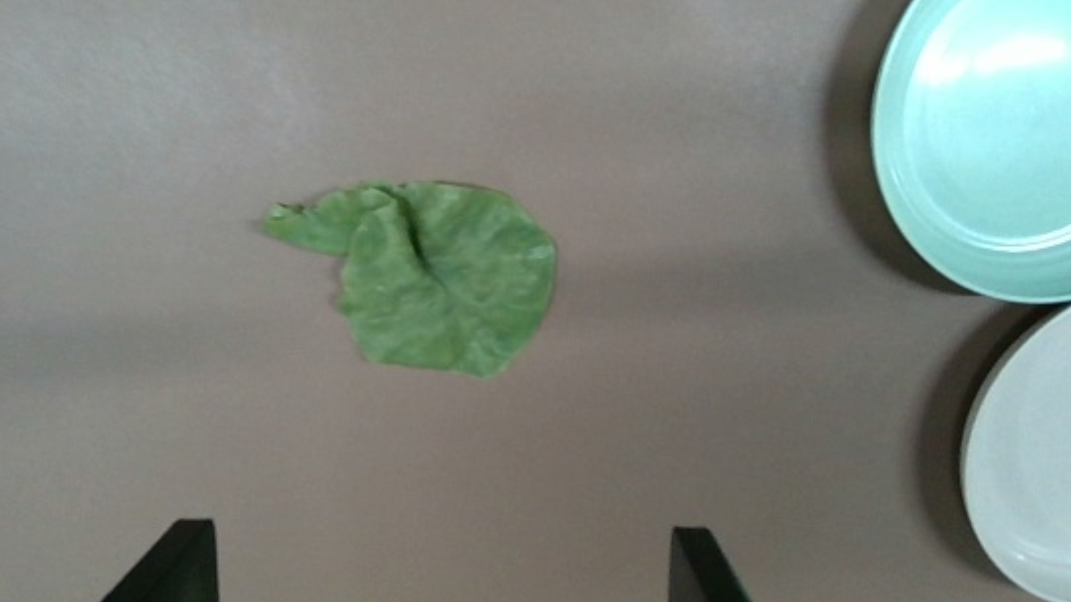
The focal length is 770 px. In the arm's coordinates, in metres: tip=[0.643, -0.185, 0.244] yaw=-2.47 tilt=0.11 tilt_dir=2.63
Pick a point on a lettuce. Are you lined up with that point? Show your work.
Lettuce: pixel (428, 273)
Spot straight below the gripper: (453, 303)
Gap right in the image ≈ -0.012 m
Gap up in the image ≈ 0.017 m
Image right, in the arm's axes = (cos(yaw), sin(yaw)) = (cos(-2.47), sin(-2.47)) = (-0.783, -0.622)
Image up, in the arm's axes = (-sin(yaw), cos(yaw)) = (0.622, -0.783)
Move = gap right * image right + gap up * image up = -0.012 * (-0.783, -0.622) + 0.017 * (0.622, -0.783) = (0.020, -0.006) m
New position = tip + move = (0.643, -0.185) + (0.020, -0.006) = (0.663, -0.191) m
Distance to move = sqrt(0.020^2 + (-0.006)^2) = 0.021 m
Lined up (within 0.02 m)? 0.021 >= 0.02, so no
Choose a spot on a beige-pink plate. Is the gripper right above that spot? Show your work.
Beige-pink plate: pixel (1064, 461)
Spot straight below the gripper: (453, 303)
Gap right in the image ≈ 0.345 m
Gap up in the image ≈ -0.103 m
Image right, in the arm's axes = (cos(yaw), sin(yaw)) = (cos(-2.47), sin(-2.47)) = (-0.783, -0.622)
Image up, in the arm's axes = (-sin(yaw), cos(yaw)) = (0.622, -0.783)
Move = gap right * image right + gap up * image up = 0.345 * (-0.783, -0.622) + (-0.103) * (0.622, -0.783) = (-0.334, -0.134) m
New position = tip + move = (0.643, -0.185) + (-0.334, -0.134) = (0.309, -0.319) m
Distance to move = sqrt((-0.334)^2 + (-0.134)^2) = 0.360 m
Lined up (within 0.02 m)? 0.360 >= 0.02, so no
